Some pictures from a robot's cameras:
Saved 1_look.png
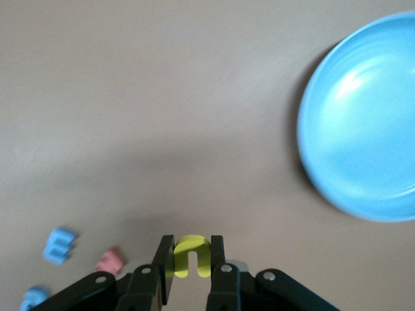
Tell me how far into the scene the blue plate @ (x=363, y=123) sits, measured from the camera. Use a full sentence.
From the viewpoint of this photo, the blue plate @ (x=363, y=123) is 0.259 meters away.

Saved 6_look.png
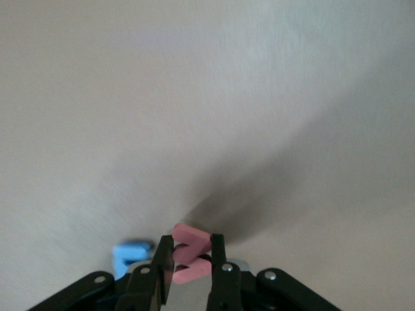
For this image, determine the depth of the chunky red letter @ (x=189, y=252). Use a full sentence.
The chunky red letter @ (x=189, y=252) appears at a camera distance of 0.156 meters.

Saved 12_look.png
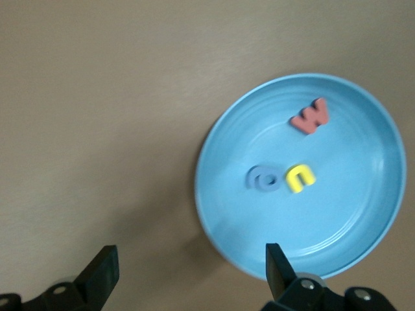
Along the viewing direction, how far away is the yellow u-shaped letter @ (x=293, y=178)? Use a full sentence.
The distance between the lens and the yellow u-shaped letter @ (x=293, y=178) is 0.244 meters.

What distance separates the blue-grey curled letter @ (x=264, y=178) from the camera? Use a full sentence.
The depth of the blue-grey curled letter @ (x=264, y=178) is 0.245 meters.

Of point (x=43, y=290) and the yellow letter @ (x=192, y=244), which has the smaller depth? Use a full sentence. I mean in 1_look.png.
Of the two, point (x=43, y=290) and the yellow letter @ (x=192, y=244), the one nearest the camera is the yellow letter @ (x=192, y=244).

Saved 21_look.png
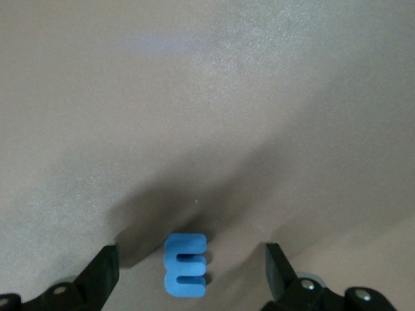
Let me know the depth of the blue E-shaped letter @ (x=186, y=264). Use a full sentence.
The camera sees the blue E-shaped letter @ (x=186, y=264) at a depth of 0.143 meters.

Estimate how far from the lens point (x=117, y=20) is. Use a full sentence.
The distance from the camera to point (x=117, y=20) comes out to 0.133 meters.

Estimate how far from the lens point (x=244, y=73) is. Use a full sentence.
The depth of point (x=244, y=73) is 0.136 meters.

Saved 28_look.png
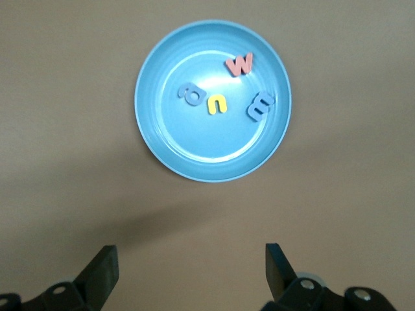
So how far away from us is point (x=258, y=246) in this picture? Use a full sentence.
From the look of it, point (x=258, y=246) is 0.382 meters from the camera.

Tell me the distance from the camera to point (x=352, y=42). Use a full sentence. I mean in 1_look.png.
The range from the camera to point (x=352, y=42) is 0.239 meters.

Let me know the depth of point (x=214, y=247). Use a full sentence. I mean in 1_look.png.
The estimated depth of point (x=214, y=247) from the camera is 0.141 meters.

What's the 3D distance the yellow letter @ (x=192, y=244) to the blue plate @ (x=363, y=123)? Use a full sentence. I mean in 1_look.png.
The estimated distance from the blue plate @ (x=363, y=123) to the yellow letter @ (x=192, y=244) is 0.220 meters.

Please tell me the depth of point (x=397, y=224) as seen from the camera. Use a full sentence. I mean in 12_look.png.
Looking through the camera, point (x=397, y=224) is about 0.270 meters away.

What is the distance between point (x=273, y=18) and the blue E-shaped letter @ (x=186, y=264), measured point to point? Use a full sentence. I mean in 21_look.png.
The Euclidean distance from point (x=273, y=18) to the blue E-shaped letter @ (x=186, y=264) measures 0.143 meters.

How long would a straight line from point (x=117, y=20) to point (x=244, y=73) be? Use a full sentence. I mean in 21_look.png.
distance from point (x=117, y=20) to point (x=244, y=73) is roughly 0.074 meters

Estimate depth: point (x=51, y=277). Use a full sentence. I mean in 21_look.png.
Measured from the camera, point (x=51, y=277) is 0.153 meters away.

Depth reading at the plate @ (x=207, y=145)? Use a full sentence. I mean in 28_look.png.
Along the camera's viewing axis, the plate @ (x=207, y=145) is 0.338 meters out.

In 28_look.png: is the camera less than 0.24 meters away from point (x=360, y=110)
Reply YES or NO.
NO

